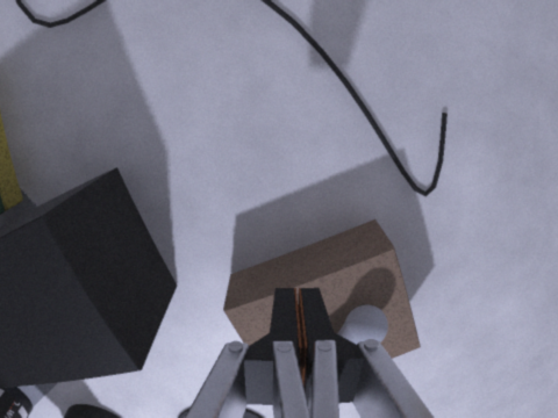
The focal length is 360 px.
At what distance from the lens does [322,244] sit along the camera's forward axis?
0.747 feet

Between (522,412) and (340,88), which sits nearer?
(340,88)

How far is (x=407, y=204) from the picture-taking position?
0.227 m

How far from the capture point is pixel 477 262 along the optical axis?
9.60 inches

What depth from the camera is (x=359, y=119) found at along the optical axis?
20.8 cm

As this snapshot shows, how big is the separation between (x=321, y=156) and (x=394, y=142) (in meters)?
0.047

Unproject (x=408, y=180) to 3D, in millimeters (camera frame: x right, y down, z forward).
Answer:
(82, -18, 217)

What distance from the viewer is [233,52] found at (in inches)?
7.60

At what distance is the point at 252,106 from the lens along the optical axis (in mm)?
204

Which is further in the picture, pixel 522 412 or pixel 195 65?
pixel 522 412

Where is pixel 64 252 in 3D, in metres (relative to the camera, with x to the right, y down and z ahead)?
(-0.096, 0.020, 0.140)

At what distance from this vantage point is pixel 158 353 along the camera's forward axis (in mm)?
269

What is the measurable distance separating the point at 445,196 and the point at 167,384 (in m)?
0.273

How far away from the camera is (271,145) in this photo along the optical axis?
213 mm

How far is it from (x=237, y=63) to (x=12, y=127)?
0.551 feet

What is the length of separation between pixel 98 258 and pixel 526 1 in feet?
1.017
